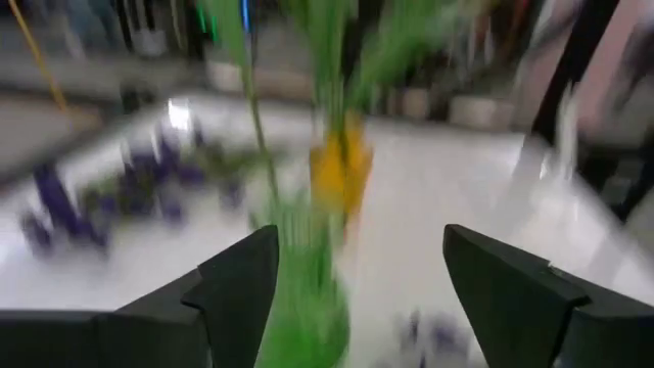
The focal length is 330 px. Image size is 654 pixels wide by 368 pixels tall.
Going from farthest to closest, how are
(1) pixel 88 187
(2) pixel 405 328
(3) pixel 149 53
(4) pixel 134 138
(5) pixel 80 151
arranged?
(3) pixel 149 53 > (4) pixel 134 138 > (5) pixel 80 151 > (1) pixel 88 187 > (2) pixel 405 328

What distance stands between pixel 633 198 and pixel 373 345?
688 millimetres

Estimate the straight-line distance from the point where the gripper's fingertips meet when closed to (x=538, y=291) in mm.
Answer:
54

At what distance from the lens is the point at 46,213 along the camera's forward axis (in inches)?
12.67

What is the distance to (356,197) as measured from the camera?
38.6 centimetres

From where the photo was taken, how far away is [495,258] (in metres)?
0.079

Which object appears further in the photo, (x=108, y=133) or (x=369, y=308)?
(x=108, y=133)

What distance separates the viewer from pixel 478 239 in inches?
3.58

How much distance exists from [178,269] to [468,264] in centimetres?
29.7

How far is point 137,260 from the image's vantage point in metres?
0.322

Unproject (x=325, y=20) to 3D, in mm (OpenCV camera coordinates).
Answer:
(-4, -127, 251)

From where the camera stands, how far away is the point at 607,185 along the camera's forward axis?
0.648m

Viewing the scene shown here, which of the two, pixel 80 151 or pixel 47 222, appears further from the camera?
pixel 80 151

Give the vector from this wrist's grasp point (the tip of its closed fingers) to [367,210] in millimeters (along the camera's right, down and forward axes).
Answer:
(38, 10, 321)

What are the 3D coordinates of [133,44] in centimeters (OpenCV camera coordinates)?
(-252.0, -183.4, 419.9)

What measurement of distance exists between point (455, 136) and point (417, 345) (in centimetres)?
49.4

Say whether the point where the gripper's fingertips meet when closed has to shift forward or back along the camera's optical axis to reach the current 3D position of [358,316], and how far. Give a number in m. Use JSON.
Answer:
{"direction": "forward", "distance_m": 0.184}

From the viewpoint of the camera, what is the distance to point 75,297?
0.919ft

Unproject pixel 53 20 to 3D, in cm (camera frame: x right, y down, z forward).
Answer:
(-365.6, -220.4, 433.8)

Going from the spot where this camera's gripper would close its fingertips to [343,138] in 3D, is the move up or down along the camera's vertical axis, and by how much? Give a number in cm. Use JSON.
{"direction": "up", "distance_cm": 7.0}

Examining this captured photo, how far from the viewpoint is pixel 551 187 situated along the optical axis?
0.524m

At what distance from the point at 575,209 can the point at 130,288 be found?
0.566 meters

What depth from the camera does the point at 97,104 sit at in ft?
9.288

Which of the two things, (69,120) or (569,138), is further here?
(69,120)

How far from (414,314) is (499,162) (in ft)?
1.295

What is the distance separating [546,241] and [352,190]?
0.254 meters

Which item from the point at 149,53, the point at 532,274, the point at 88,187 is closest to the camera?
the point at 532,274
